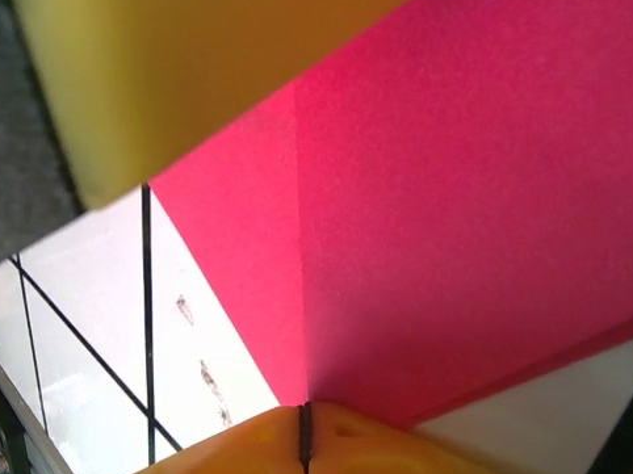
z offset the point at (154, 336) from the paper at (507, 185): 7.5 centimetres
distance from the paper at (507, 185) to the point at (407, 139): 1.4 centimetres
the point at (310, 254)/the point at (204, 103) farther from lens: The point at (310, 254)
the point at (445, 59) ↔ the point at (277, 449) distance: 5.6 centimetres
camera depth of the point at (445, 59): 6.0 centimetres
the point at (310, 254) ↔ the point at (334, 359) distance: 1.9 centimetres
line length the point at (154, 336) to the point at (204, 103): 11.3 centimetres
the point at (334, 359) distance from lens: 8.8 centimetres
